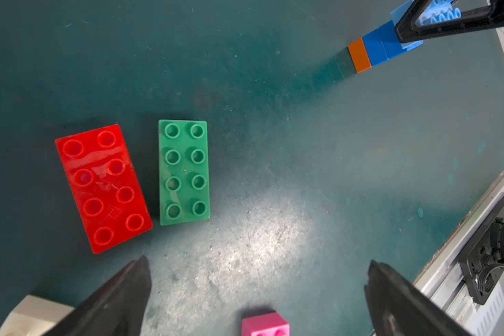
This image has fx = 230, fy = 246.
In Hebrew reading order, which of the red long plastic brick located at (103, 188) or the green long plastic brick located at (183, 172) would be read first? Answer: the green long plastic brick
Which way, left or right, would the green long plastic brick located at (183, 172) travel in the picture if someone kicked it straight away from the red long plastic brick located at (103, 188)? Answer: right
